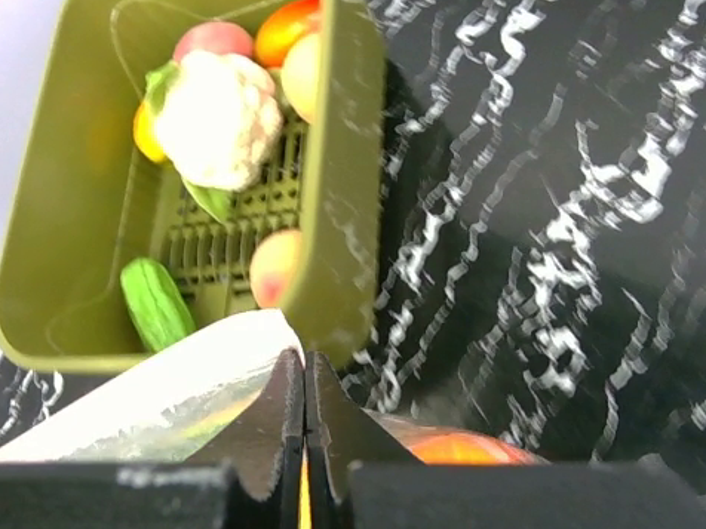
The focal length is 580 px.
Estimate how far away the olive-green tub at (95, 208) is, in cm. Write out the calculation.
Physical size ≈ 28.9 cm
Edges: (29, 144), (379, 155)
Apparent size = √((379 - 29)² + (155 - 144)²) = 350 px
Depth = focal length × physical size / apparent size = 580 × 28.9 / 350 = 47.9 cm
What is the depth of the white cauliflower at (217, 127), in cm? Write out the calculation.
Physical size ≈ 11.7 cm
Edges: (192, 183), (248, 59)
Apparent size = √((248 - 192)² + (183 - 59)²) = 136 px
Depth = focal length × physical size / apparent size = 580 × 11.7 / 136 = 49.9 cm
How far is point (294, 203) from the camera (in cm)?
51.9
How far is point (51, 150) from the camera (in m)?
0.49
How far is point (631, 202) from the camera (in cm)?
41.2
